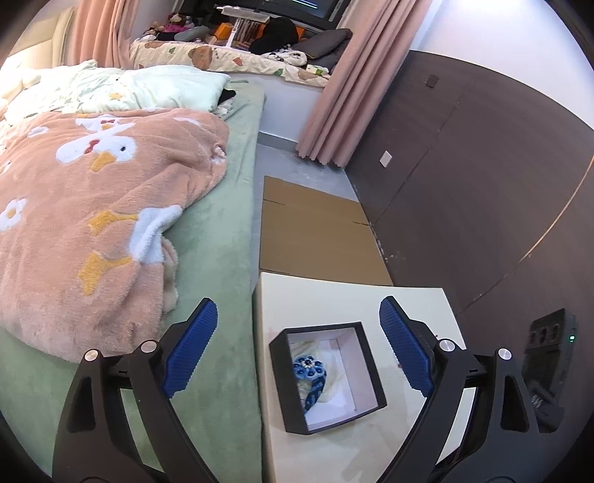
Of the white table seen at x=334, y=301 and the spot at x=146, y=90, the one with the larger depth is the spot at x=146, y=90.
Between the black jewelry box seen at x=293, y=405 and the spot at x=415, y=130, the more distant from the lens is the spot at x=415, y=130.
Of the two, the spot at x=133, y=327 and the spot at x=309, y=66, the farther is the spot at x=309, y=66.
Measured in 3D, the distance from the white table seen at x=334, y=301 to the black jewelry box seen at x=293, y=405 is 0.188 metres.
